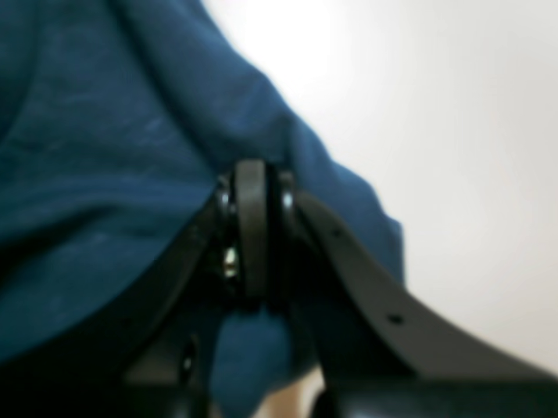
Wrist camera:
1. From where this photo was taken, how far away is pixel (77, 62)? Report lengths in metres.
Pixel (77, 62) sits 0.114 metres from the camera.
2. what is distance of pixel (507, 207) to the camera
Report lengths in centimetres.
The distance from the camera to pixel (507, 207) is 15.3 centimetres.
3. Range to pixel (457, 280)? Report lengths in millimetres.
Along the camera's viewing axis, pixel (457, 280) is 151 millimetres out.
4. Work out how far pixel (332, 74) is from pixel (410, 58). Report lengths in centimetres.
Pixel (410, 58) lies at a distance from pixel (332, 74) of about 3.7 centimetres.
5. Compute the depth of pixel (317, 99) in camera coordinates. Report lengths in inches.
The range from the camera to pixel (317, 99) is 5.7 inches.
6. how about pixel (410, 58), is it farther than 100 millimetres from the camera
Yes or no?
yes
